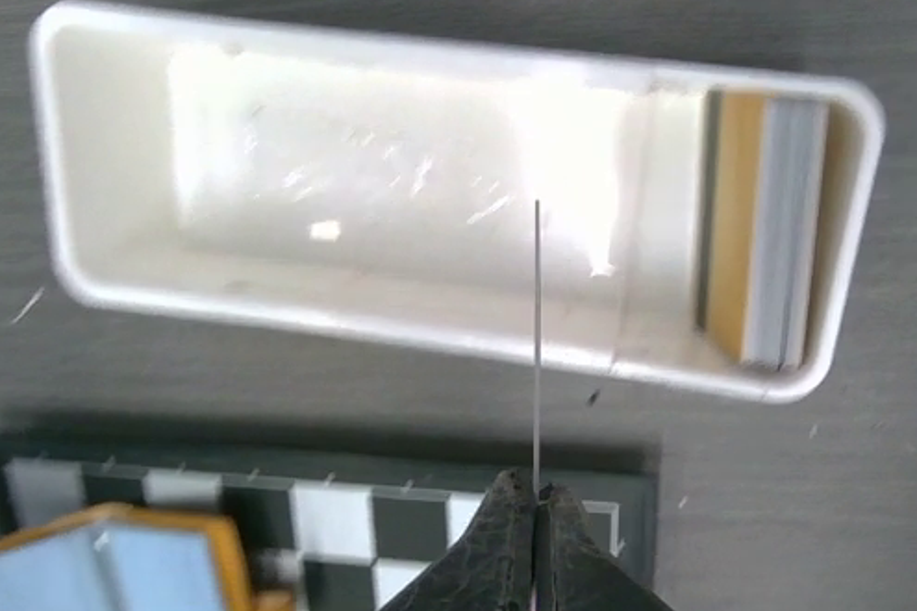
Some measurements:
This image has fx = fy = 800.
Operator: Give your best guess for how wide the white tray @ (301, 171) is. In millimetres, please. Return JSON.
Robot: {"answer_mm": 101}
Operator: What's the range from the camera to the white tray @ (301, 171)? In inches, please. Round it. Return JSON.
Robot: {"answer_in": 13}
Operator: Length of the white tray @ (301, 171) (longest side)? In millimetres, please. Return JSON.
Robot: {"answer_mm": 275}
